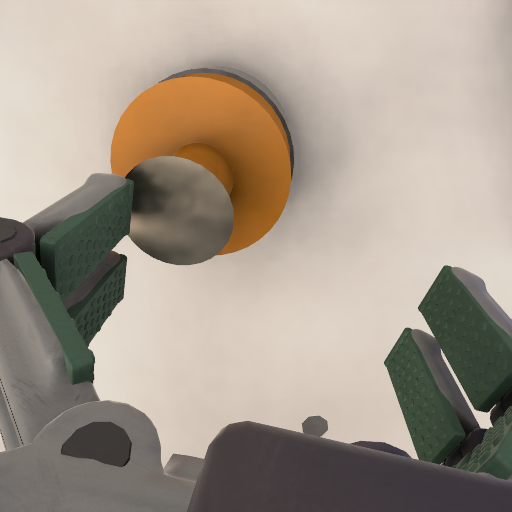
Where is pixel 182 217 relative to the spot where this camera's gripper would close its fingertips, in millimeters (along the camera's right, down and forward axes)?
(-34, -24, -3)

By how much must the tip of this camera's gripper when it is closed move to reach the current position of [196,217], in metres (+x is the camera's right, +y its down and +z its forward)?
(-0.028, -0.024, -0.003)

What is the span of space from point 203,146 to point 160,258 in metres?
0.054

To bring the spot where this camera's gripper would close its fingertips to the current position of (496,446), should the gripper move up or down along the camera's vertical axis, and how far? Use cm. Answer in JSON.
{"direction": "down", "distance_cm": 2.5}

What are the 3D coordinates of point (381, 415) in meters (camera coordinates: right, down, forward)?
(0.115, 0.146, 0.331)

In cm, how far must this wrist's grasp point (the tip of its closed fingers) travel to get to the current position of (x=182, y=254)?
3.7

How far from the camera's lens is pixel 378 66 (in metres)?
0.192

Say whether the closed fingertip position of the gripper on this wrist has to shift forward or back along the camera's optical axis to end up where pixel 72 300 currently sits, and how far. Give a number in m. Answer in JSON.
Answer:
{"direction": "back", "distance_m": 0.028}

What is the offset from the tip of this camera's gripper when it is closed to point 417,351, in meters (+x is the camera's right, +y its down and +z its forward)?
(0.052, 0.025, -0.004)

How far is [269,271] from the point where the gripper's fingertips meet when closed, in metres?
0.126

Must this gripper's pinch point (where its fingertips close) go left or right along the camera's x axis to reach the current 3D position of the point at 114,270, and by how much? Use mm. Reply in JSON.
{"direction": "left", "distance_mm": 56}

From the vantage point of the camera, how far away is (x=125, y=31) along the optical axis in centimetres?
19.2

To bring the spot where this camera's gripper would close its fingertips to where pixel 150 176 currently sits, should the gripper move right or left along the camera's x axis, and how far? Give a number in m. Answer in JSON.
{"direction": "left", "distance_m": 0.043}

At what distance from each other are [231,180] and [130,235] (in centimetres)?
5.2

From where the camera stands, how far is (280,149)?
0.162 meters

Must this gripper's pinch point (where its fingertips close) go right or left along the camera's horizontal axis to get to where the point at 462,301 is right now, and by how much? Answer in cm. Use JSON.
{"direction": "right", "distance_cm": 5.8}

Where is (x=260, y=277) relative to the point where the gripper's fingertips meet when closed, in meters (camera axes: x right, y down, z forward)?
(-0.003, 0.006, 0.129)

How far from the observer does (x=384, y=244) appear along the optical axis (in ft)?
0.802

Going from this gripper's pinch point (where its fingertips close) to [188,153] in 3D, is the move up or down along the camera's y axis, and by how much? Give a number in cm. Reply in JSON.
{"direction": "up", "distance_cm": 5.2}

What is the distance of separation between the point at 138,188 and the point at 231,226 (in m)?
0.036
